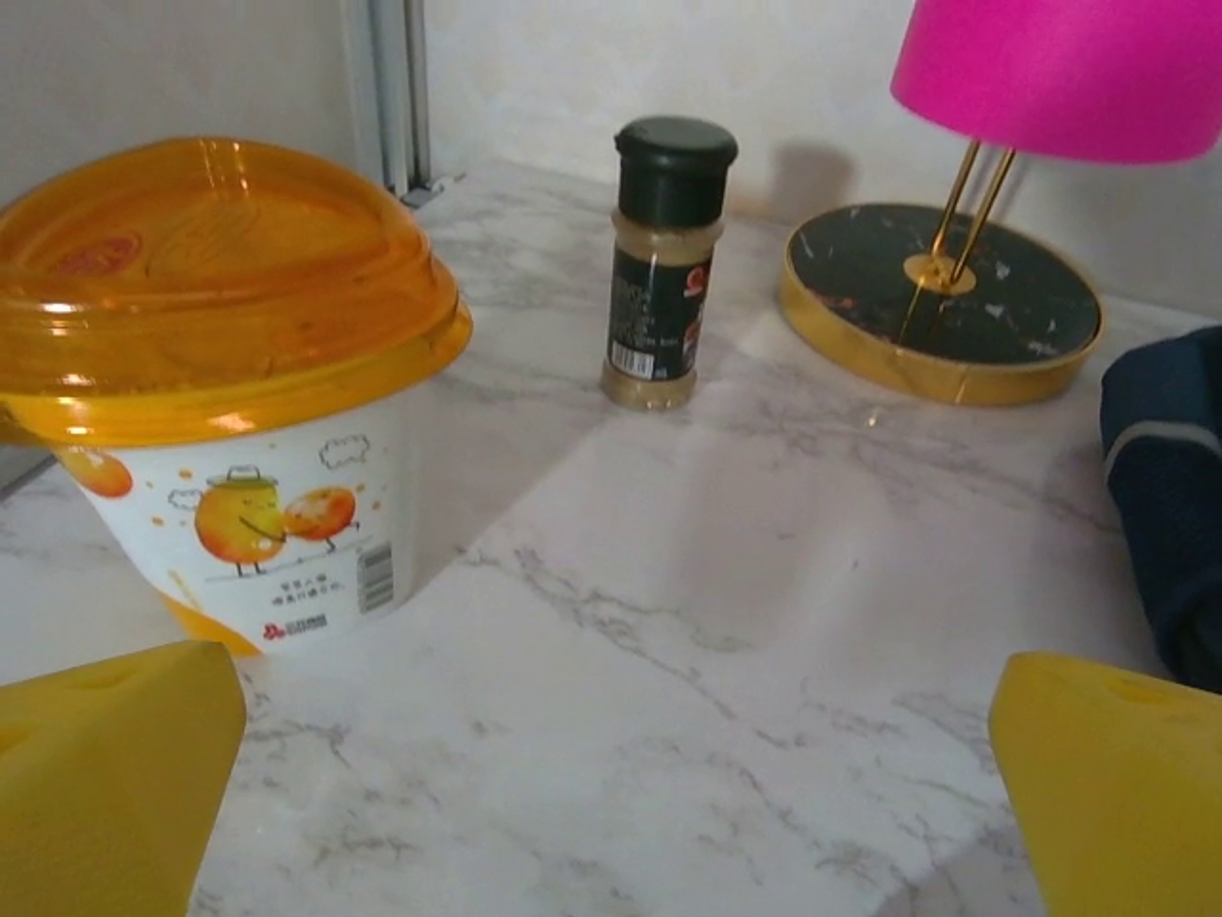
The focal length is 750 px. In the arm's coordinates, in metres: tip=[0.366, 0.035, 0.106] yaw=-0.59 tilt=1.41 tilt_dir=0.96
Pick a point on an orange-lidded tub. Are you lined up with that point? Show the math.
Orange-lidded tub: pixel (210, 381)
Going straight down, the gripper lands: below the picture
Error right in the picture ≈ -0.074 m
Error up in the picture ≈ 0.055 m
Picture right, in the arm's axes = (cos(yaw), sin(yaw)) = (cos(-0.59), sin(-0.59)) = (0.831, -0.556)
Picture up, in the arm's axes = (-sin(yaw), cos(yaw)) = (0.556, 0.831)
Move = error right × picture right + error up × picture up = -0.074 × (0.831, -0.556) + 0.055 × (0.556, 0.831) = (-0.031, 0.087) m
New position = tip + move = (0.366, 0.035) + (-0.031, 0.087) = (0.335, 0.122) m
Length of the move = √((-0.031)² + 0.087²) = 0.092 m
Lined up (within 0.02 m)? 0.092 ≥ 0.02, so no
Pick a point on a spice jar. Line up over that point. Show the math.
Spice jar: pixel (671, 268)
Going straight down, the gripper lands: below the picture
Error right in the picture ≈ 0.021 m
Error up in the picture ≈ 0.190 m
Picture right, in the arm's axes = (cos(yaw), sin(yaw)) = (cos(-0.59), sin(-0.59)) = (0.831, -0.556)
Picture up, in the arm's axes = (-sin(yaw), cos(yaw)) = (0.556, 0.831)
Move = error right × picture right + error up × picture up = 0.021 × (0.831, -0.556) + 0.190 × (0.556, 0.831) = (0.123, 0.146) m
New position = tip + move = (0.366, 0.035) + (0.123, 0.146) = (0.489, 0.181) m
Length of the move = √(0.123² + 0.146²) = 0.191 m
Lined up to begin with (within 0.02 m)? 0.191 ≥ 0.02, so no
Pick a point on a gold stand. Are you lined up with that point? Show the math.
Gold stand: pixel (946, 295)
Going straight down, the gripper lands: below the picture
Error right in the picture ≈ 0.164 m
Error up in the picture ≈ 0.273 m
Picture right, in the arm's axes = (cos(yaw), sin(yaw)) = (cos(-0.59), sin(-0.59)) = (0.831, -0.556)
Picture up, in the arm's axes = (-sin(yaw), cos(yaw)) = (0.556, 0.831)
Move = error right × picture right + error up × picture up = 0.164 × (0.831, -0.556) + 0.273 × (0.556, 0.831) = (0.288, 0.136) m
New position = tip + move = (0.366, 0.035) + (0.288, 0.136) = (0.654, 0.171) m
Length of the move = √(0.288² + 0.136²) = 0.318 m
Lined up (within 0.02 m)? 0.318 ≥ 0.02, so no
